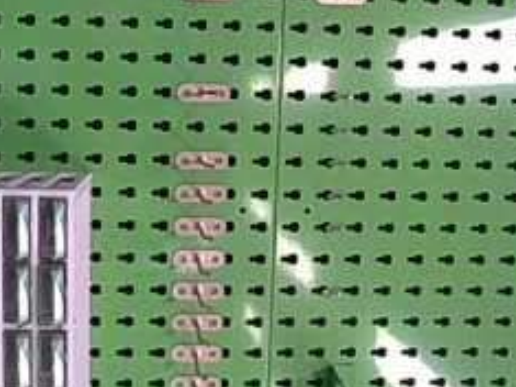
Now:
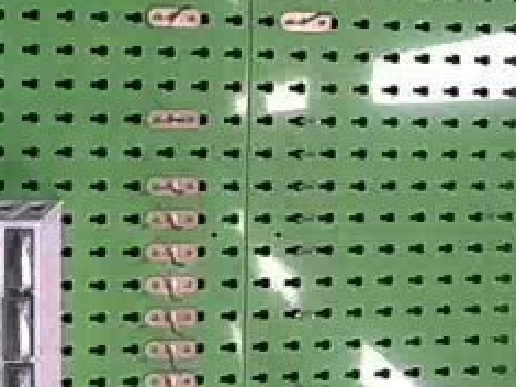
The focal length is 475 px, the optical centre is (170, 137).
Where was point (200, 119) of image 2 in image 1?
[231, 93]
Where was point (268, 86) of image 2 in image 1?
[301, 61]
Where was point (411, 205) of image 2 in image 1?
[444, 184]
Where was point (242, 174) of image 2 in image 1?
[272, 150]
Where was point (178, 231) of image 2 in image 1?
[207, 206]
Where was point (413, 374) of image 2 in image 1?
[441, 354]
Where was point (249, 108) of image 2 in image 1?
[280, 83]
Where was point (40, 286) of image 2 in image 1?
[71, 257]
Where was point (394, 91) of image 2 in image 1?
[431, 67]
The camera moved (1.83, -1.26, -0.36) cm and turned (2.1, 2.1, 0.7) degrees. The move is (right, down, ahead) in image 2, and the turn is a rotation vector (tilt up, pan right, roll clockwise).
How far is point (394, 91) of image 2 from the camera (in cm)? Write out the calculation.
In image 1: (431, 67)
Lens distortion: small
With the camera's turn undone = (431, 67) rotated by (-2.1, -2.1, -0.7) degrees = (407, 83)
Shift in x = 407 - 394 = 13 px
Pixels from centre = 407 - 170 = 237 px
Depth = (focal length × move right - pixels from centre × move ahead) / shift = (475 × 1.83 - 237 × (-0.36)) / 13 = (869.25 - (-85.32)) / 13 = 954.57 / 13 = 73.4 cm
